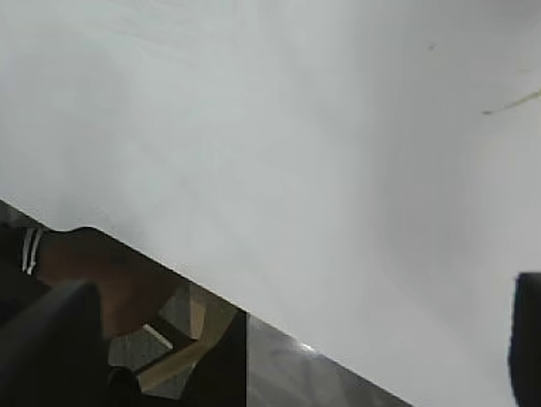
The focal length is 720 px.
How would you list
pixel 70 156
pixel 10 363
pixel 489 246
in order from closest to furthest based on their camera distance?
pixel 10 363
pixel 489 246
pixel 70 156

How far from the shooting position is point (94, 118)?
0.473 metres

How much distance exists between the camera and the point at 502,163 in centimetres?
31.1

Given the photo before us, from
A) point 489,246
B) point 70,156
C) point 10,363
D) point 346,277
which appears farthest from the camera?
point 70,156

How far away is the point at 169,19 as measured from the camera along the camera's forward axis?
404mm

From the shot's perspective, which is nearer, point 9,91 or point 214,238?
point 214,238

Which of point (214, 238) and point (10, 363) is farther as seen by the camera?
point (214, 238)

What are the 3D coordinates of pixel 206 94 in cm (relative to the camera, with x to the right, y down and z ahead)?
(-3.6, -6.1, 40.5)

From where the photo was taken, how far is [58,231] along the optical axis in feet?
1.755

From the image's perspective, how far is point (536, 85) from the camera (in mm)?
290

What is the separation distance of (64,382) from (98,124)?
382mm

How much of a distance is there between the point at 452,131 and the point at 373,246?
0.254ft

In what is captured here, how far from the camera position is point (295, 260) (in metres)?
0.403

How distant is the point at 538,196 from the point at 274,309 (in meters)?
0.176

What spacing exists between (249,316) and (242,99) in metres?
0.140

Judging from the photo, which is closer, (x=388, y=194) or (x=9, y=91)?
(x=388, y=194)

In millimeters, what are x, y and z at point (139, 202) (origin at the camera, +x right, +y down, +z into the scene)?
(-84, -1, 471)

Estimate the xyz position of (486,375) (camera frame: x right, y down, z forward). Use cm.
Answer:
(10.2, 8.1, 35.1)

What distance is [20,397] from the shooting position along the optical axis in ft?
0.304

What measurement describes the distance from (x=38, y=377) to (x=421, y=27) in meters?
0.255

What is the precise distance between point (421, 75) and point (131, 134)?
0.676 feet

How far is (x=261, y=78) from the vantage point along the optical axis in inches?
14.85

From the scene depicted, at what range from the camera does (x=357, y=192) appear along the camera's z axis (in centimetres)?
36.3
